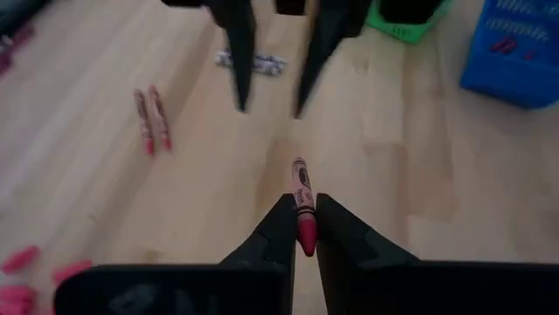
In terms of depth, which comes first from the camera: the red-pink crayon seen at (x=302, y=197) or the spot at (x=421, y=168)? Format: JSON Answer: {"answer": "red-pink crayon seen at (x=302, y=197)"}
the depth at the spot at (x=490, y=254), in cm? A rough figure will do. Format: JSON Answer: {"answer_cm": 24}
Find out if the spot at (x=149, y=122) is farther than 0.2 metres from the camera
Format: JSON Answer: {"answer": true}
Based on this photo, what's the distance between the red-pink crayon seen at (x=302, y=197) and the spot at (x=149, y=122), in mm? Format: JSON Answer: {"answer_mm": 263}
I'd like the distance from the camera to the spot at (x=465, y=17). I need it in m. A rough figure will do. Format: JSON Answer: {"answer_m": 0.41}
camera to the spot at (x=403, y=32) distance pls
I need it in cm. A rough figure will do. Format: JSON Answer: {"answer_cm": 37}
